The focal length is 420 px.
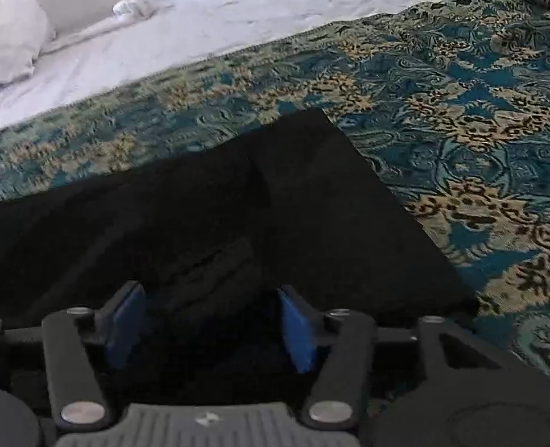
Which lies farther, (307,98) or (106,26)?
(106,26)

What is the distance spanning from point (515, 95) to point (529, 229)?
0.172 metres

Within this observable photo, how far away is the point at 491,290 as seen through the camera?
19.0 centimetres

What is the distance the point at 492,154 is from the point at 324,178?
0.412 ft

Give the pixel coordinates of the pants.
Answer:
(156, 236)

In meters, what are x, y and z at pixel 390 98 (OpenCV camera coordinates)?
(0.107, -0.110, 0.366)

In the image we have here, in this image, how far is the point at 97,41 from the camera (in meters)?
0.984

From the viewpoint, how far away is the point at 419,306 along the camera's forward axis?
0.506 feet

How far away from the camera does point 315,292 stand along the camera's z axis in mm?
170

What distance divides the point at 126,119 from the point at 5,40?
778mm

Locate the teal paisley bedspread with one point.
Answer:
(526,144)

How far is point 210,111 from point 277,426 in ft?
1.319

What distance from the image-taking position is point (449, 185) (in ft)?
0.848

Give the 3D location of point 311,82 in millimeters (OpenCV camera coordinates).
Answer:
(41, -147, 433)

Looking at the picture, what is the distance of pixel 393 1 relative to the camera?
0.629 m

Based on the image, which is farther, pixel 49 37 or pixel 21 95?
pixel 49 37

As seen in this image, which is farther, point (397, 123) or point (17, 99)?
point (17, 99)

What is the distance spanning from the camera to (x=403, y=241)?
20.0 centimetres

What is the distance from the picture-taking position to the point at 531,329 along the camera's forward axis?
166 mm
